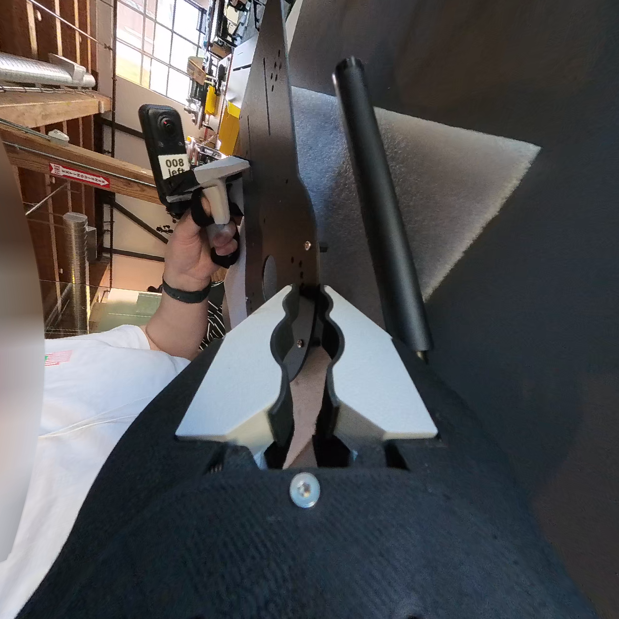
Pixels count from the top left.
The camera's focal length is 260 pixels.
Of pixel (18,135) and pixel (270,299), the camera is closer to pixel (270,299).
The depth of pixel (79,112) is 469.3 cm.
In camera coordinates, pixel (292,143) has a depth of 16.2 cm.
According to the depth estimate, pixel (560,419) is 7.1 cm from the camera.
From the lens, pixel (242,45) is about 211.2 cm away.
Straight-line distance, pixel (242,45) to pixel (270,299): 297.1 cm.
